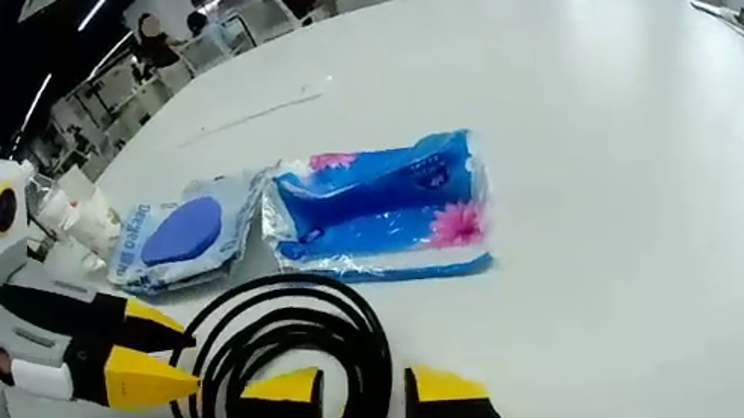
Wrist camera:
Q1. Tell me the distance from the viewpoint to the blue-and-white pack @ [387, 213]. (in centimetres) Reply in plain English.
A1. It's about 19.4 cm away.

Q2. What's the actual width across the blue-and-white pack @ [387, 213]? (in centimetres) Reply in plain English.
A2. Approximately 13.7 cm.

